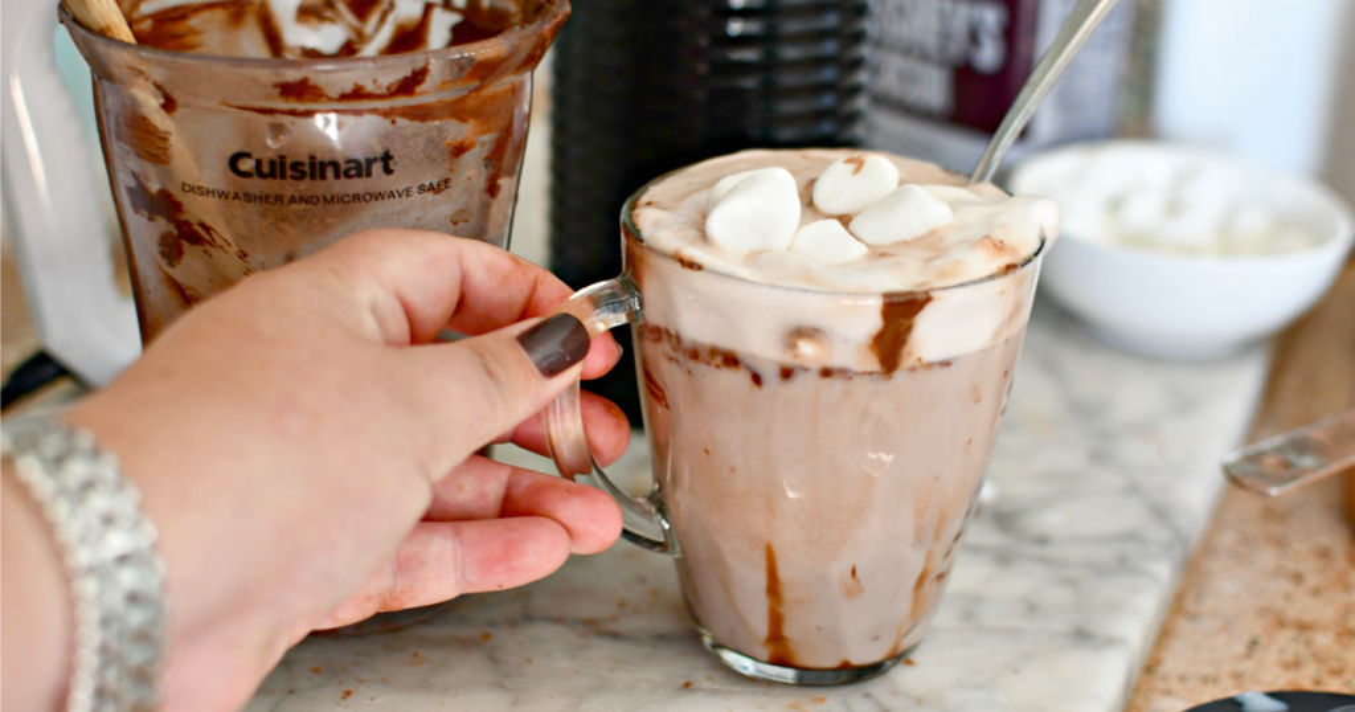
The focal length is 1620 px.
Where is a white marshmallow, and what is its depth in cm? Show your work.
Pixel: (901, 217)
Edge pixels: (847, 228), (949, 205)
Size in pixels = √((949 − 847)² + (228 − 205)²) = 105 px
True size ≈ 2.3 cm
Depth = focal length × true size ÷ size in pixels = 1620 × 2.3 ÷ 105 = 35.5 cm
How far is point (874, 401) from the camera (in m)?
0.355
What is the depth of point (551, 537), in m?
0.379
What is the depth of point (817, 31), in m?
0.459
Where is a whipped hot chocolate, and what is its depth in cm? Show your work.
Pixel: (826, 387)
Edge pixels: (801, 667), (846, 151)
Size in pixels = √((846 − 801)² + (667 − 151)²) = 518 px
True size ≈ 11.7 cm
Depth = focal length × true size ÷ size in pixels = 1620 × 11.7 ÷ 518 = 36.6 cm
